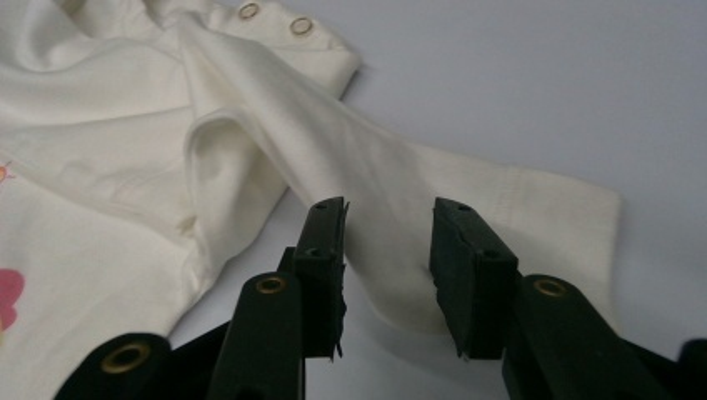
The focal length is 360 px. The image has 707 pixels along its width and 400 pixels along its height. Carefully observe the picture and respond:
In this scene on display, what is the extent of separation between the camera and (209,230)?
11.5 cm

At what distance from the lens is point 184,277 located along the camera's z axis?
14.0cm

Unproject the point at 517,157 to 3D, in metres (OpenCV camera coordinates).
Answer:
(0.065, -0.017, 0.143)

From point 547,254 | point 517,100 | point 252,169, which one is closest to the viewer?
point 547,254

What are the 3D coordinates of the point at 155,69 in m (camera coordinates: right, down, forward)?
(-0.106, -0.071, 0.194)

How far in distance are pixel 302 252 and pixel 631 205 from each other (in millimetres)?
121

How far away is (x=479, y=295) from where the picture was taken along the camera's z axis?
0.231ft

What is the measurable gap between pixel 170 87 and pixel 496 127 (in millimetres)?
162

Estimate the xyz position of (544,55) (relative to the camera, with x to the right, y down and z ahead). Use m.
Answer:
(0.088, -0.067, 0.166)

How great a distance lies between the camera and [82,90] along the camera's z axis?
196 mm

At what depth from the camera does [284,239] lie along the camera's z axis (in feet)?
0.434

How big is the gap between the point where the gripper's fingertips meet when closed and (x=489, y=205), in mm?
36

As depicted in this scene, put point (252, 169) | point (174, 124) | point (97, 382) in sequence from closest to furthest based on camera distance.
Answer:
1. point (97, 382)
2. point (252, 169)
3. point (174, 124)

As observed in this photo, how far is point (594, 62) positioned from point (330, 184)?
133 mm

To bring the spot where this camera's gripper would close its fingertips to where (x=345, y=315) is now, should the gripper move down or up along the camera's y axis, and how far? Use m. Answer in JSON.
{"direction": "down", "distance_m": 0.029}

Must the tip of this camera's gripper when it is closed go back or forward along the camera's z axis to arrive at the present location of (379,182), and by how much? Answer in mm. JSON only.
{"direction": "forward", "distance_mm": 19}

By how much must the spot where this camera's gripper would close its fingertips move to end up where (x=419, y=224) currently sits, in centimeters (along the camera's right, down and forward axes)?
(1.3, 0.1, 0.9)

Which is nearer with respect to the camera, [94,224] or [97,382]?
[97,382]

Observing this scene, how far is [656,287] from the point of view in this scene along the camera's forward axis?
11.1cm

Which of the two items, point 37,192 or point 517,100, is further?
point 37,192

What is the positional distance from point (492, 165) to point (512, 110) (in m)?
0.039

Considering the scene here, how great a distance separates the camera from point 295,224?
136 millimetres

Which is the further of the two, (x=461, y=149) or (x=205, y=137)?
(x=461, y=149)

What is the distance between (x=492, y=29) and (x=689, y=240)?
4.88 inches

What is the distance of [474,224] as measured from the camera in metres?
0.083

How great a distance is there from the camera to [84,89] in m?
0.196

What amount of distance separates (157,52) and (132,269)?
0.399 ft
